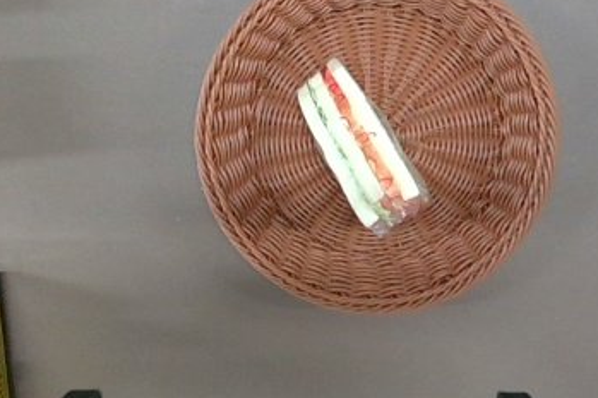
### With the gripper opened to 210mm, will the basket fit between the fingers? Reply YES or NO.
NO

### How far is the basket at (487, 26) located from the sandwich at (358, 148)?
About 147mm

### Work out how far the sandwich is from the camera's viewpoint.
About 496mm

